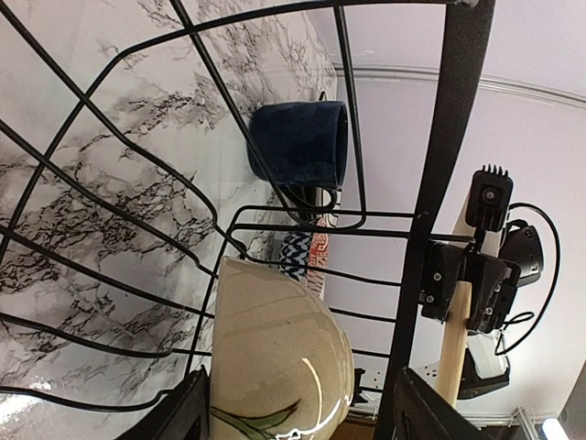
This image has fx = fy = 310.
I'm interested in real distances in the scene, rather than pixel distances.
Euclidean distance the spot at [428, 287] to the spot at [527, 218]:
67.6 centimetres
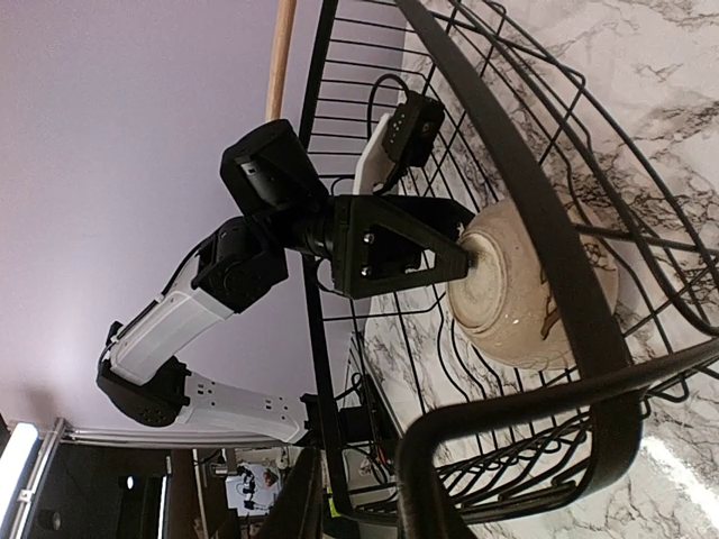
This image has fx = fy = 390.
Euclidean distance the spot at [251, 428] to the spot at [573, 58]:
56.8 centimetres
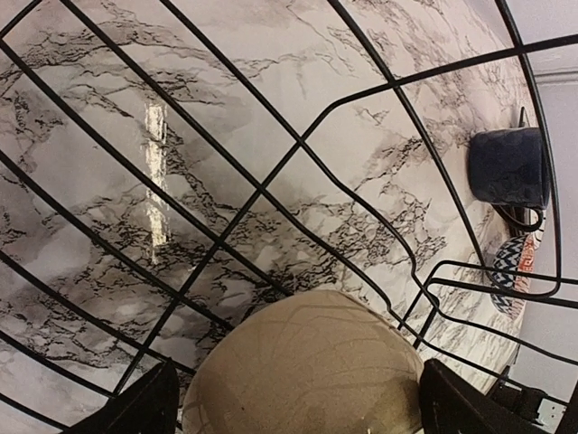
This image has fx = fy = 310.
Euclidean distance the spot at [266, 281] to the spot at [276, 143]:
7.3 centimetres
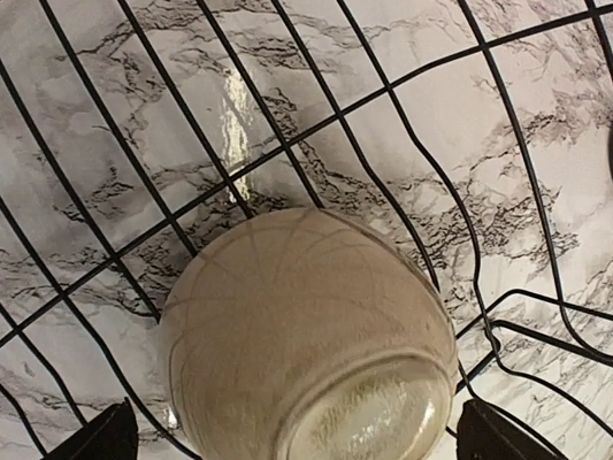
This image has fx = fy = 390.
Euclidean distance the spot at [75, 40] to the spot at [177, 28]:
4.6 centimetres
